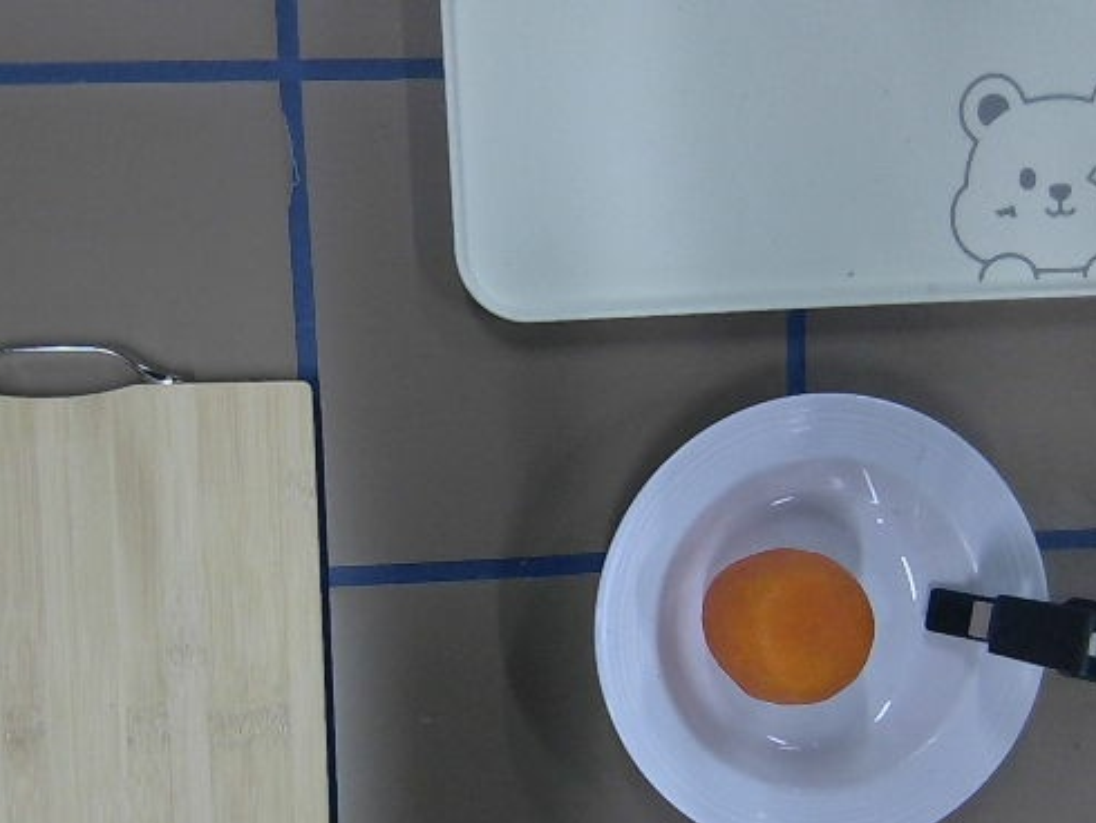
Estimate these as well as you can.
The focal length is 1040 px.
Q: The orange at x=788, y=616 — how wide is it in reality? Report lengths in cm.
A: 7.6
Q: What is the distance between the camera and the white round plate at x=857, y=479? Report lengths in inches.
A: 19.9
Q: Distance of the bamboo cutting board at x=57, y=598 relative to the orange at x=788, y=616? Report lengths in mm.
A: 340
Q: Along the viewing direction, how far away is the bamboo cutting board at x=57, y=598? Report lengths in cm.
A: 48.9
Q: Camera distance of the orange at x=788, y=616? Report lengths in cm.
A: 47.5
